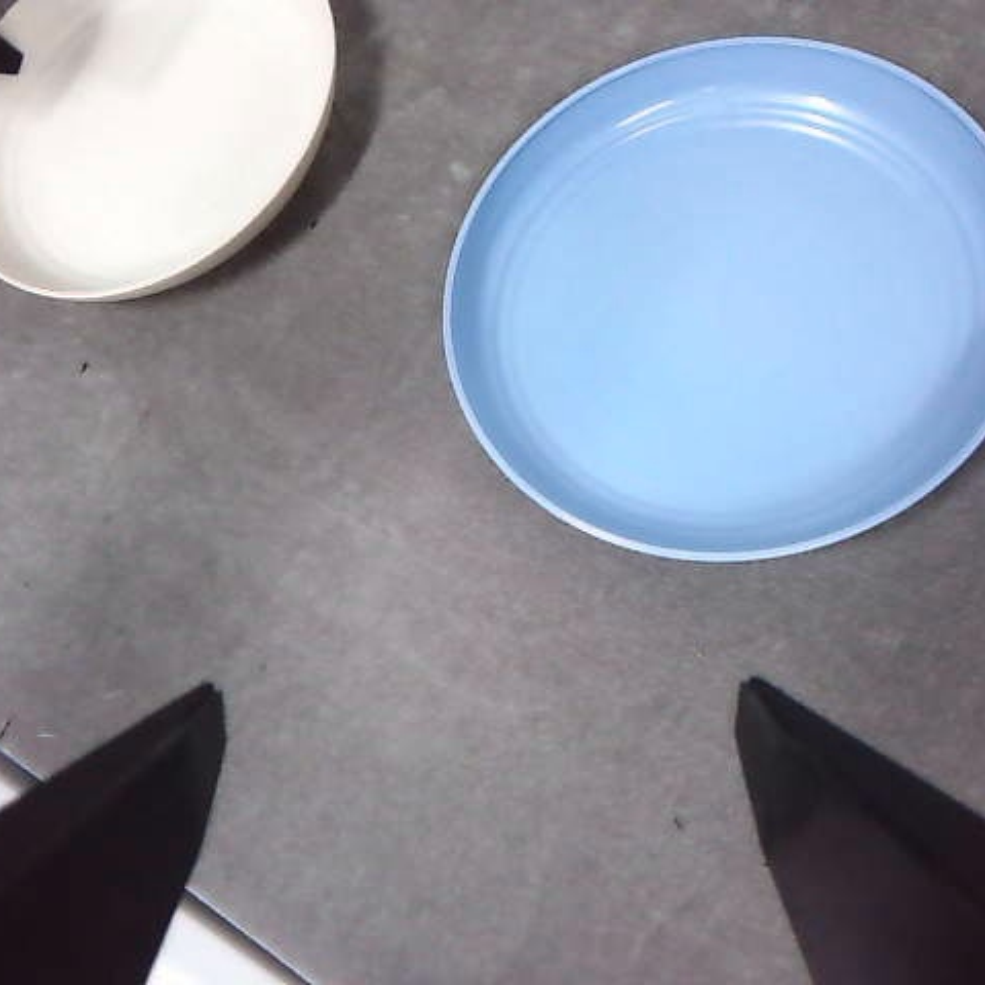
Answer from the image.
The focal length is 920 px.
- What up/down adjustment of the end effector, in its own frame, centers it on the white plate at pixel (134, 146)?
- up 64 millimetres
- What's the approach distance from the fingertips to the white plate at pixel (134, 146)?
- 366 millimetres
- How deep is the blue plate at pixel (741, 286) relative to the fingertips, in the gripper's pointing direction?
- 242 millimetres
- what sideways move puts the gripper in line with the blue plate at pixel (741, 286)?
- right 96 millimetres
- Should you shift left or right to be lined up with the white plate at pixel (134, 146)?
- left
